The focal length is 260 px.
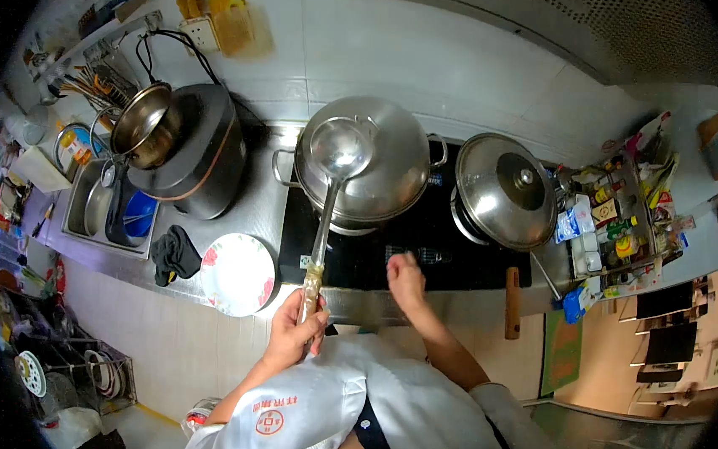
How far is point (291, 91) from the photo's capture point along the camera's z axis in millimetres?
601

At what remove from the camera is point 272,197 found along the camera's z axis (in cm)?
67.8

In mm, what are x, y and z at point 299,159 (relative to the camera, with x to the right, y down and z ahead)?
(-112, -121, 465)

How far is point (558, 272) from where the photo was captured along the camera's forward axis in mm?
714

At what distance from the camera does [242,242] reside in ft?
1.974

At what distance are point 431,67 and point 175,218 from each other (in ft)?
2.809

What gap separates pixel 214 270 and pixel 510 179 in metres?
0.757

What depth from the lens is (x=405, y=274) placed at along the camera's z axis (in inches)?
20.12

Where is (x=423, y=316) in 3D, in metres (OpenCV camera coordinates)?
(0.121, 0.178, 0.462)

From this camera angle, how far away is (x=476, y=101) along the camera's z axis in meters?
0.634

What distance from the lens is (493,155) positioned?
557mm

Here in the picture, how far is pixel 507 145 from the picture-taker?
580 mm

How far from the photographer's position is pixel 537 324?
126.5 cm

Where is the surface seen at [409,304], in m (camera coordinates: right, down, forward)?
(0.098, 0.157, 0.479)

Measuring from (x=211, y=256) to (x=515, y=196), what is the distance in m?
0.757
